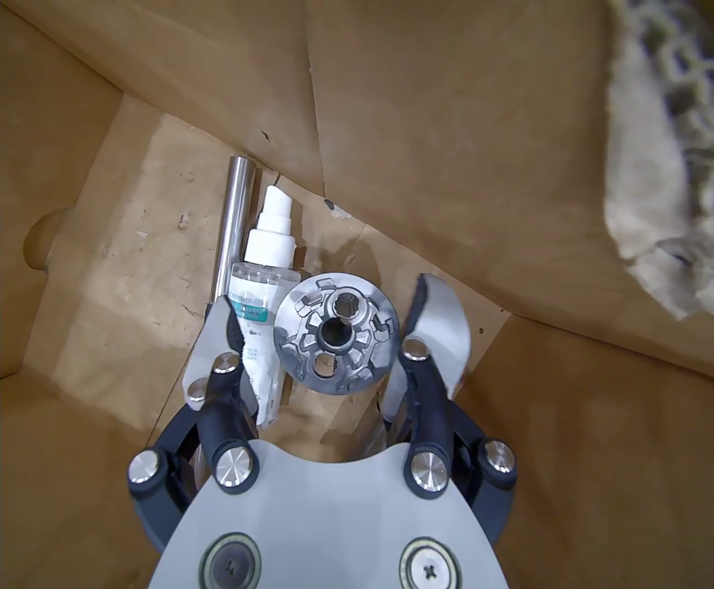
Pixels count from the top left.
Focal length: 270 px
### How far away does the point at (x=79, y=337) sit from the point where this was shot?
18.2 cm

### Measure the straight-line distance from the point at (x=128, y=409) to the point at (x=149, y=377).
3.0 cm

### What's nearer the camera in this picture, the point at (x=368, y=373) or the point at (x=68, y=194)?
the point at (x=368, y=373)

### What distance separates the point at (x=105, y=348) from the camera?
18.2 cm

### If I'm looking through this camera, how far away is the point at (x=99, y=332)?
18.1 cm

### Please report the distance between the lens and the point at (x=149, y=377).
18.4 cm

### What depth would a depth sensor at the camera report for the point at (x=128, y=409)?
18.6 cm

